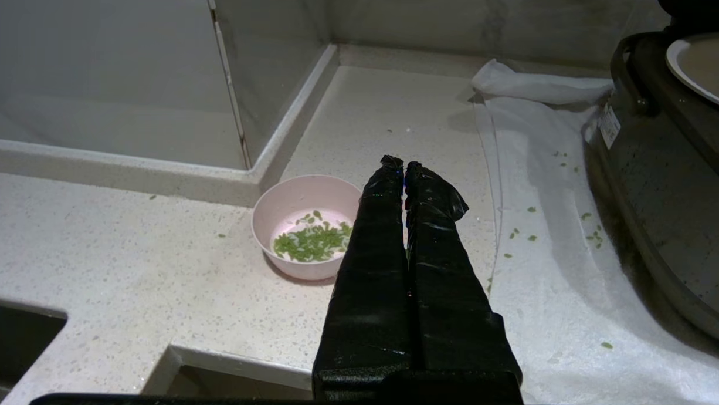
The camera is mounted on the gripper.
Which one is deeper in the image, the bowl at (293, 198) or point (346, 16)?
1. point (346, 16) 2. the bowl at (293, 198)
1
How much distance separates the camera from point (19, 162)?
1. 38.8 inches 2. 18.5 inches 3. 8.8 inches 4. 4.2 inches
2
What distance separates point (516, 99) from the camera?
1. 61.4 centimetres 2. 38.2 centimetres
1
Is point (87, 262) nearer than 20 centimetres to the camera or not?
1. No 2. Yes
1
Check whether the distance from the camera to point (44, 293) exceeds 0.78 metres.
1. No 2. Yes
1
